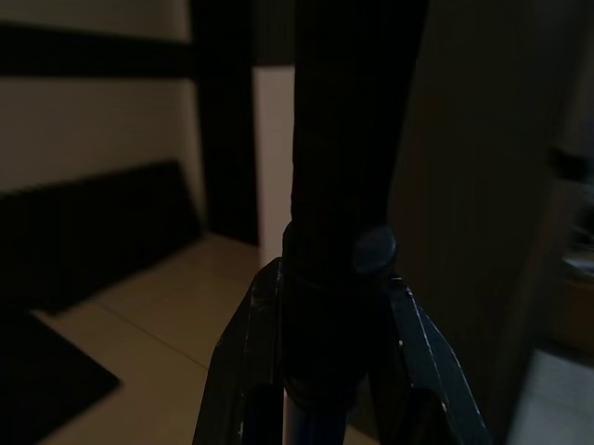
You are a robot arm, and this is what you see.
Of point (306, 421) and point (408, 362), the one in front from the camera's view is point (408, 362).
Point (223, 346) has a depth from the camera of 2.8in.
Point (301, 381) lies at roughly 3.4in from the camera.
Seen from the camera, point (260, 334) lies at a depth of 2.9in.
